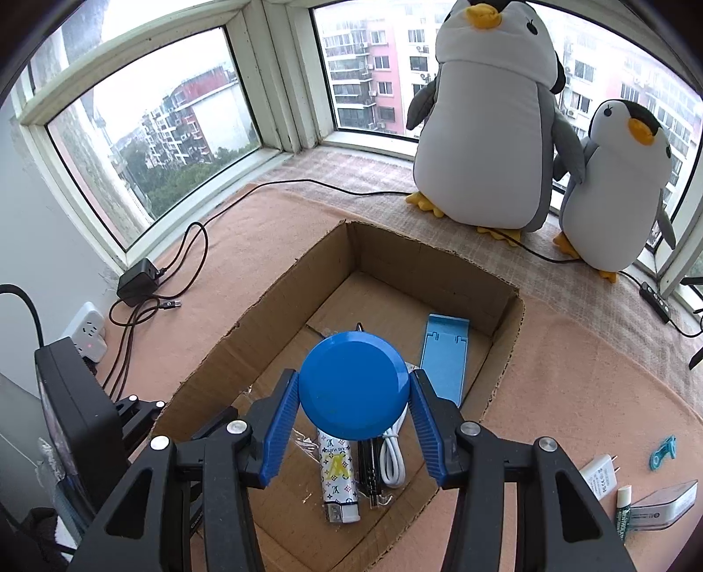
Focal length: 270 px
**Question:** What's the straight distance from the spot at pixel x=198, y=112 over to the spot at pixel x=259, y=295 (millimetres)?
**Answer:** ~394 mm

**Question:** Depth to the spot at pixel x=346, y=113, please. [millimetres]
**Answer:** ~451 mm

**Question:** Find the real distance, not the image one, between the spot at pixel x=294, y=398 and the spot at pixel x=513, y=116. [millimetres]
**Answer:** ~286 mm

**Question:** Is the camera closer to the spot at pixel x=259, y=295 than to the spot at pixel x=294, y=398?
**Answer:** no

